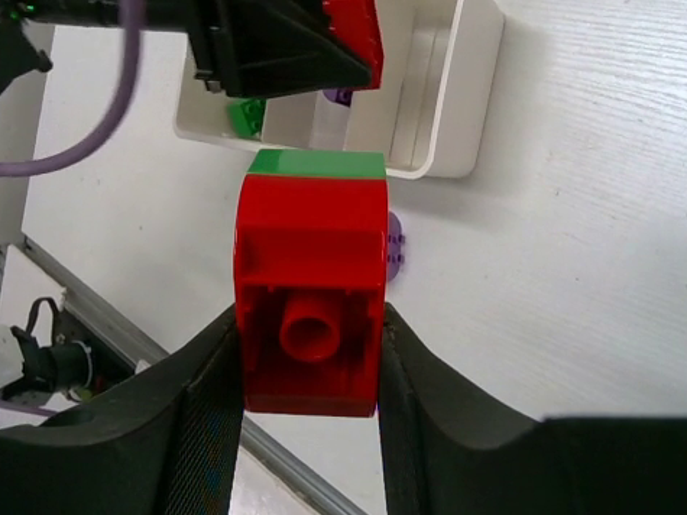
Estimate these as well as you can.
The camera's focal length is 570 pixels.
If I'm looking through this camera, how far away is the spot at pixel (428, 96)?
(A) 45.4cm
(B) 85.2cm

(A) 45.4cm

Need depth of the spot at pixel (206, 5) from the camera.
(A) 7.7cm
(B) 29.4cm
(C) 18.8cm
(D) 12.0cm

(B) 29.4cm

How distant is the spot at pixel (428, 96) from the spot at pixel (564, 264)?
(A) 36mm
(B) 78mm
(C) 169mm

(C) 169mm

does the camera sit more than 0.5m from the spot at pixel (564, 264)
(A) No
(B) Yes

(A) No

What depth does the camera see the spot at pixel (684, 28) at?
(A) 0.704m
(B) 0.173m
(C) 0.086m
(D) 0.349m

(D) 0.349m

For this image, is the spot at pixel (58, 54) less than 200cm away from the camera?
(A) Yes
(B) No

(A) Yes

